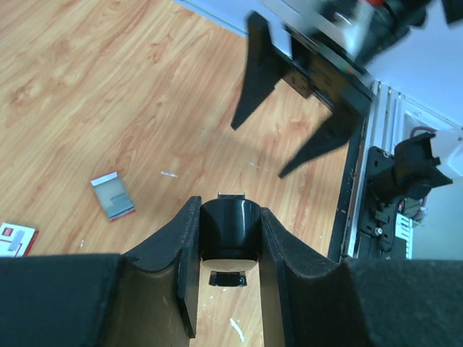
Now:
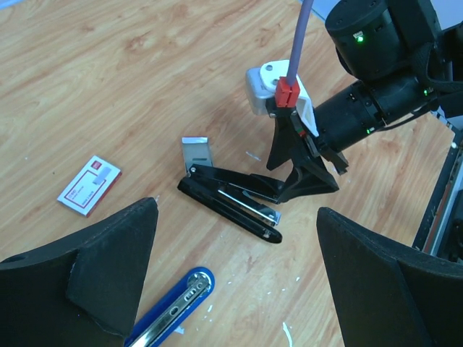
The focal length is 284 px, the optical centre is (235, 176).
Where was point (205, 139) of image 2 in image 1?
[115, 174]
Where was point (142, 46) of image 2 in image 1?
[29, 95]
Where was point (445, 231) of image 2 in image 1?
[363, 189]
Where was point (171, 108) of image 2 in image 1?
[76, 151]
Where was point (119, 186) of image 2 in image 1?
[39, 243]
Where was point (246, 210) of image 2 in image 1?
hidden
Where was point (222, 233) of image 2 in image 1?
hidden
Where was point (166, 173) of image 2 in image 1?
[85, 217]
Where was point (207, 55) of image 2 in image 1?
[100, 86]
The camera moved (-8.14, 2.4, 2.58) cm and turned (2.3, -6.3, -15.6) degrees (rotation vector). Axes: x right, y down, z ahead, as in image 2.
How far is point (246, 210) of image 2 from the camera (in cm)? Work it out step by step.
Same point in image 1: hidden, so can't triangulate
Depth by eye ≈ 38.6 cm
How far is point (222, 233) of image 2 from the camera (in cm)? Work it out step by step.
Same point in image 1: hidden, so can't triangulate
Depth by eye ≈ 37.9 cm
